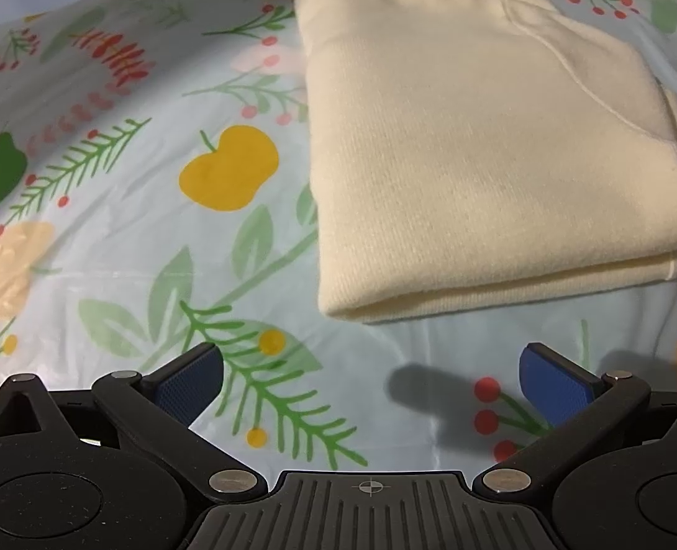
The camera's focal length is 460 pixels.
the spot at pixel (17, 69) depth estimate (centimeters) ... 36.1
measured depth of the spot at pixel (110, 203) (centimeters) ... 27.5
3D dist the spot at pixel (110, 203) to the spot at pixel (460, 454) (centimeters) ... 25.1
deeper object, the spot at pixel (244, 242) vs the spot at pixel (460, 454) ... spot at pixel (244, 242)
the spot at pixel (500, 344) depth (centimeters) ... 21.6
the spot at pixel (546, 41) depth (from camera) (centimeters) ... 24.5
the spot at pixel (334, 195) camera depth (centimeters) ... 21.4
